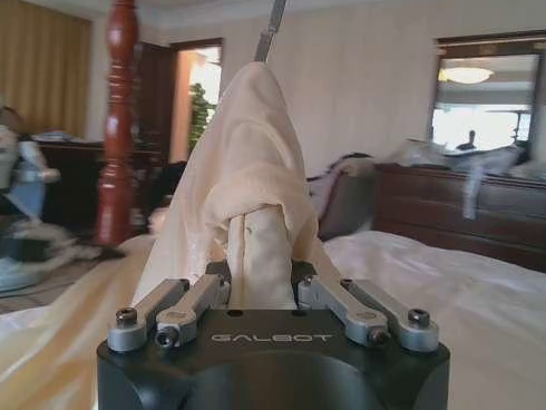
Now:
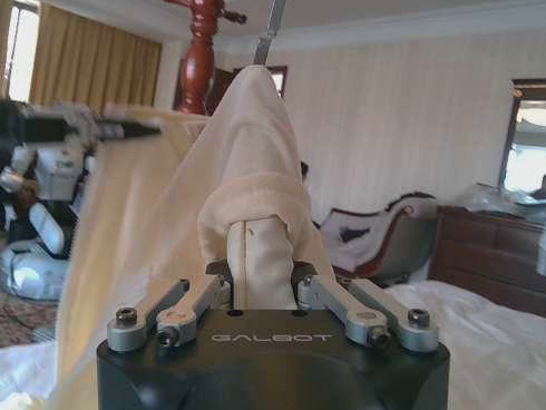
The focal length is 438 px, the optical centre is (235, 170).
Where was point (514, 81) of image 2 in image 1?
[437, 41]
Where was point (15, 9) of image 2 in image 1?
out of view
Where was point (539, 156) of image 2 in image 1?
[463, 112]
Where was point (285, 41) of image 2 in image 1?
[219, 13]
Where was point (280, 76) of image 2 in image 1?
[216, 48]
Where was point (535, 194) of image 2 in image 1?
[461, 146]
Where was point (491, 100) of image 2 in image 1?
[417, 60]
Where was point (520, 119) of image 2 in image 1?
[445, 78]
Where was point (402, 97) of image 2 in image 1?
[336, 62]
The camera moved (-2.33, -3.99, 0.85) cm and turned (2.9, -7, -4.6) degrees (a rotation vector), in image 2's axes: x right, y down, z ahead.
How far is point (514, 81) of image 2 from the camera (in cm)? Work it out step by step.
Same point in image 1: (437, 41)
Lens distortion: small
With the camera's turn undone = (437, 41) rotated by (-2.9, 7, 4.6) degrees = (513, 76)
Parallax in y = 76 − 81 = -5 px, too small to triangulate
Depth by eye ≈ 324.5 cm
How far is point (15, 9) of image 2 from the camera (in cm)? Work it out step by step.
Same point in image 1: out of view, so can't triangulate
Depth by eye ≈ 453.4 cm
